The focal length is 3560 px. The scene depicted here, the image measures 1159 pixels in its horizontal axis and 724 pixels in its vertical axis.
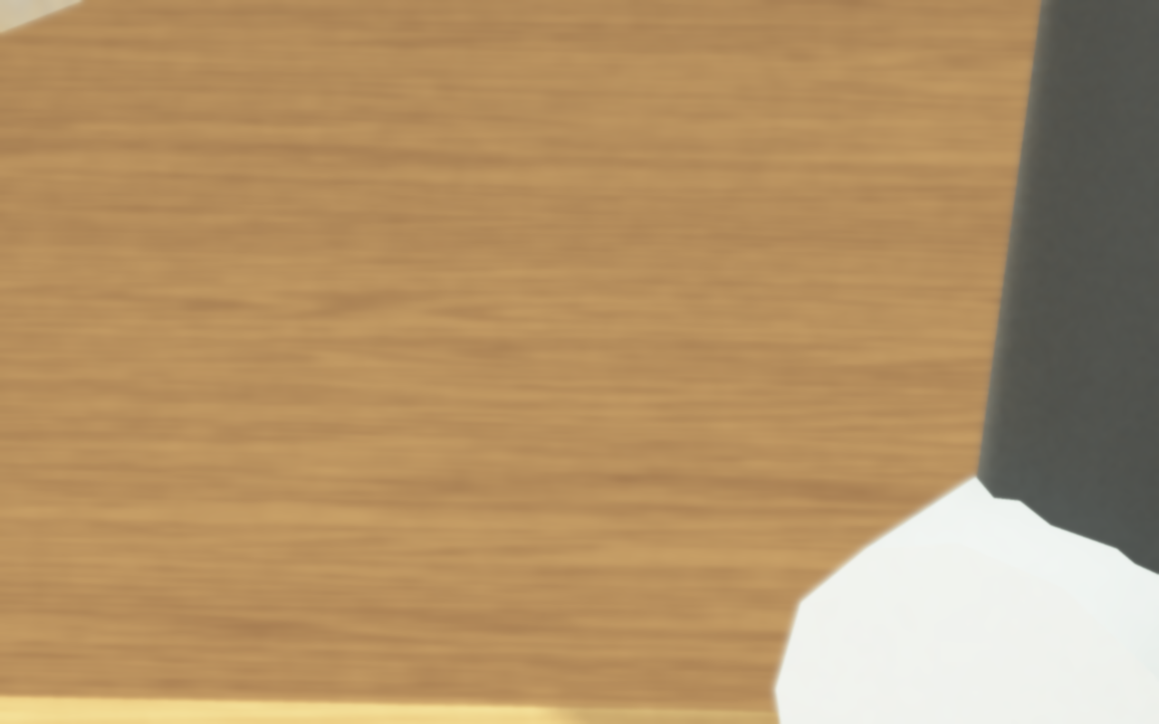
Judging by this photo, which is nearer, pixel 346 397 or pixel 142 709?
pixel 142 709

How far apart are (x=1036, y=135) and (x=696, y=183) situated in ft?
6.879

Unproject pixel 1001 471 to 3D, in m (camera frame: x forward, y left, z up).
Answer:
(0.499, -0.059, -0.015)

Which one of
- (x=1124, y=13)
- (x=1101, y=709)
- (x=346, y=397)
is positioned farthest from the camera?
(x=346, y=397)

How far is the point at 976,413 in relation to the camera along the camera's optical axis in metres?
2.274

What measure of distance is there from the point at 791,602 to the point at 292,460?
344mm

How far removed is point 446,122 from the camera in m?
2.664

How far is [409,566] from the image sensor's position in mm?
2108

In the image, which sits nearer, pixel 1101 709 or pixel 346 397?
pixel 1101 709

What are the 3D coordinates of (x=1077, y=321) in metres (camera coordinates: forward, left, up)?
(0.475, -0.066, 0.005)

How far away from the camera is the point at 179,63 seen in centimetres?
275.9

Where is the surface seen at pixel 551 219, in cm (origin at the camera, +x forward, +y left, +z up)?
(251.9, 2.0, 10.1)

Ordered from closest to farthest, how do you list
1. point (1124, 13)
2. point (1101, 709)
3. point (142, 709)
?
point (1124, 13)
point (1101, 709)
point (142, 709)

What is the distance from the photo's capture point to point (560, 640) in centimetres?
203.8

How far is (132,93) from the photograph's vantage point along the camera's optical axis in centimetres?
270.9

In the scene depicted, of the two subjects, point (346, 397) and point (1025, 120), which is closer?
point (1025, 120)

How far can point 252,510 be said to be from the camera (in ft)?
7.102

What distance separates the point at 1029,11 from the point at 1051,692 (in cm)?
241.0

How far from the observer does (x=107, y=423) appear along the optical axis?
2.260m

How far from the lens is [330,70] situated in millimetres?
2749
